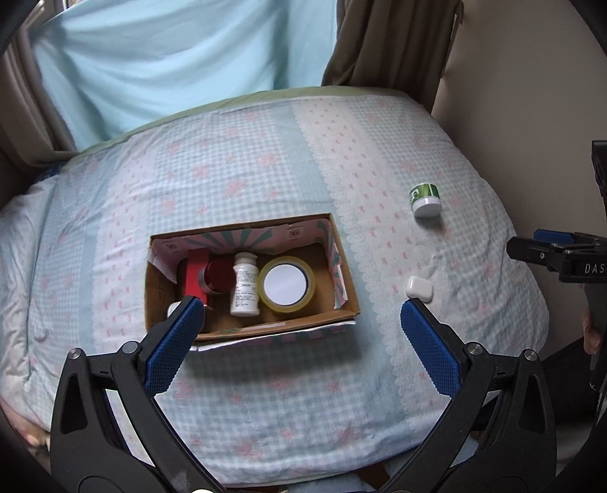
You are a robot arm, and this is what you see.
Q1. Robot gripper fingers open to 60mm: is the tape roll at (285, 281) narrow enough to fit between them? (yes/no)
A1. no

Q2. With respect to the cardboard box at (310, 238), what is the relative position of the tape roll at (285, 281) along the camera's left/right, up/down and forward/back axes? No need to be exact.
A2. left 43mm, down 69mm, back 51mm

